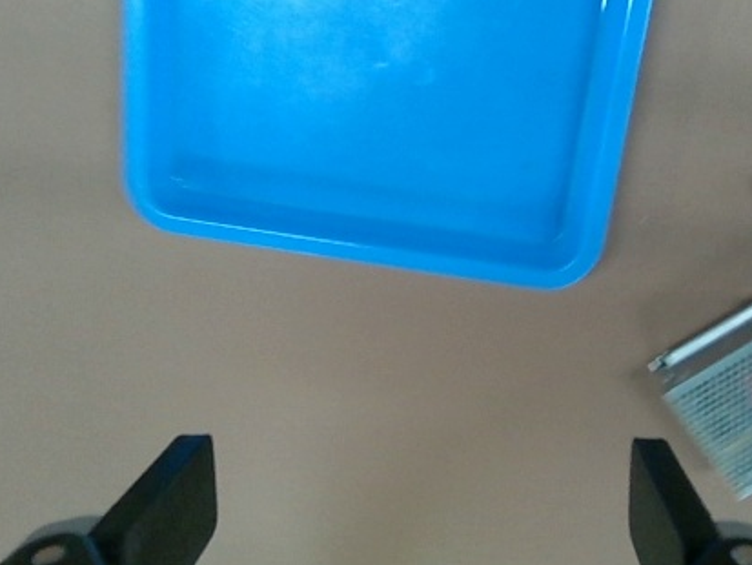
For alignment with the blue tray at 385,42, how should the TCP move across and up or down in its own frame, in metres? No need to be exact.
0.05 metres to the left; 0.15 metres up
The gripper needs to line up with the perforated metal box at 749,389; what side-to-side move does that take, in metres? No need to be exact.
0.21 metres to the right
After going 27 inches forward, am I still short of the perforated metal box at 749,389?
Nope
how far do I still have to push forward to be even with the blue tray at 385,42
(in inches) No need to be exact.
About 13 inches
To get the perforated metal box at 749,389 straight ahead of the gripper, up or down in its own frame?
Down
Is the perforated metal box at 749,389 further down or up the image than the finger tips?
Up
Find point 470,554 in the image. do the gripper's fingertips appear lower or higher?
Higher
